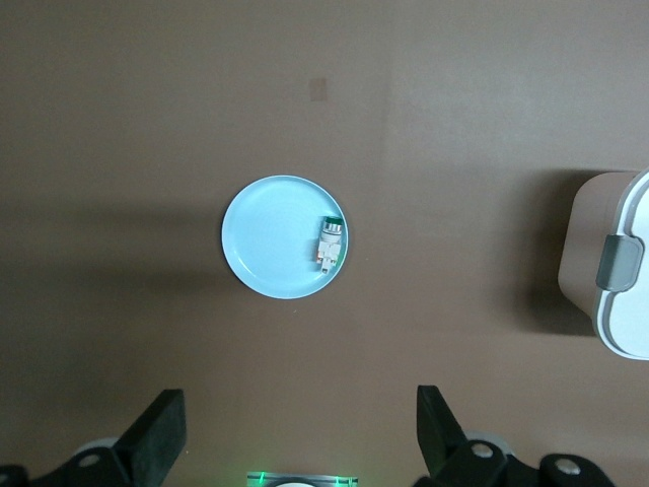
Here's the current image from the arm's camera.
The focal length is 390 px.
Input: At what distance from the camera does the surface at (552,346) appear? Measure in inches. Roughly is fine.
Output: 25 in
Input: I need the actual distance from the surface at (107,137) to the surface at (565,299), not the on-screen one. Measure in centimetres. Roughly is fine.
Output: 73 cm
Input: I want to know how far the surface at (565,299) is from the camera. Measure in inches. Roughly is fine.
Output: 24 in
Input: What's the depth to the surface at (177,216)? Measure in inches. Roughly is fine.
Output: 23 in
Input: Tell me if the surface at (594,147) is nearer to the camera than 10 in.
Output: no
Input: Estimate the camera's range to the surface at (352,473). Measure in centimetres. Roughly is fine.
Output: 69 cm
